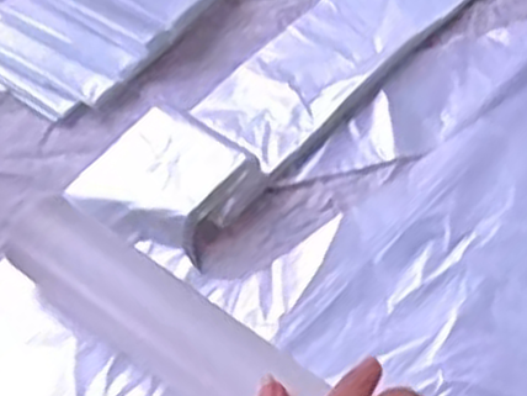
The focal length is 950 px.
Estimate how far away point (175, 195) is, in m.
0.45
